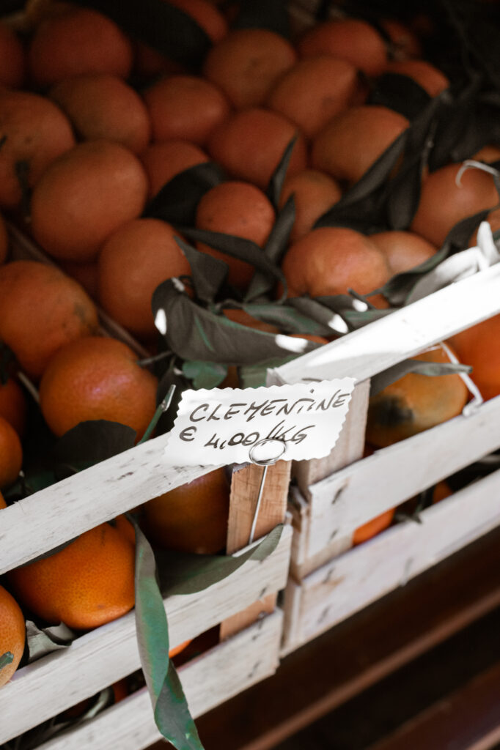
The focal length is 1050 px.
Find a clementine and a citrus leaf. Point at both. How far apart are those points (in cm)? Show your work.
Clementine: at (81, 581), depth ~ 49.0 cm
Citrus leaf: at (213, 332), depth ~ 57.5 cm
Gap in the image plane ~ 13.4 cm
Depth gap = 57.5 - 49.0 = 8.5 cm
Distance = sqrt(gap in the image plane**2 + depth gap**2) = sqrt(13.4**2 + 8.5**2) = 15.9 cm
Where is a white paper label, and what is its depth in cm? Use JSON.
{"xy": [258, 422], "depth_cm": 45.9}
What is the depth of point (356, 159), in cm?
73.1
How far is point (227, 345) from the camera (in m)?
0.566
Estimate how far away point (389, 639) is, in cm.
74.8
